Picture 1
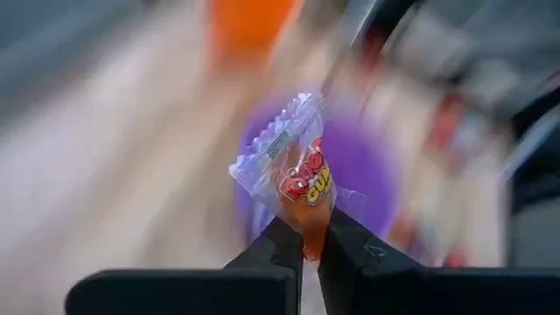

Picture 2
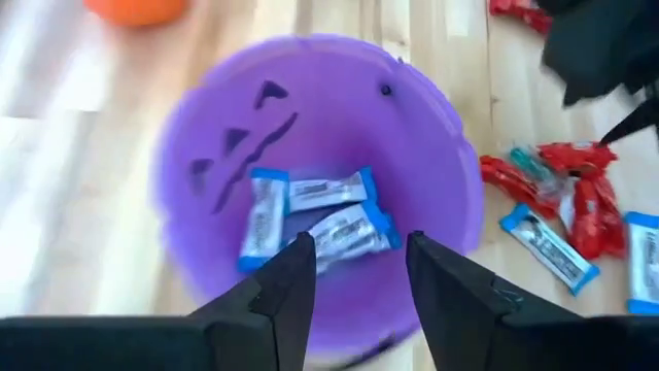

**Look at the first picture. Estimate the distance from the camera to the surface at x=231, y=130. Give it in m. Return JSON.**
{"estimate_m": 0.433}

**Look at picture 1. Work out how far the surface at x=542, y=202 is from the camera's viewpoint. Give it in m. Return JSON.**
{"estimate_m": 0.703}

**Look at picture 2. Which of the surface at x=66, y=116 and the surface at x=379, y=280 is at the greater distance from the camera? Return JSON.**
{"estimate": "surface at x=66, y=116"}

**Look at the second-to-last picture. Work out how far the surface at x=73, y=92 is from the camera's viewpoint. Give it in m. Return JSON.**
{"estimate_m": 0.390}

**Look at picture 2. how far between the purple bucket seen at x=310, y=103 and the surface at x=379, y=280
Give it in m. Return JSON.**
{"estimate_m": 0.147}

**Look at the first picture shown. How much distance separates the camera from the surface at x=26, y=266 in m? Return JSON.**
{"estimate_m": 0.290}

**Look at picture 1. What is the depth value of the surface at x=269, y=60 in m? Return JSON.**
{"estimate_m": 0.524}

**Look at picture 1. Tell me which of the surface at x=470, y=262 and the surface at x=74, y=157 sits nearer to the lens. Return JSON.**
{"estimate": "surface at x=74, y=157"}

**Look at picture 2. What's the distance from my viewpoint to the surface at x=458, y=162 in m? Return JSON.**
{"estimate_m": 0.195}

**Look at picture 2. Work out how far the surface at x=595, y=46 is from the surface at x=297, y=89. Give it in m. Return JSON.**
{"estimate_m": 0.185}

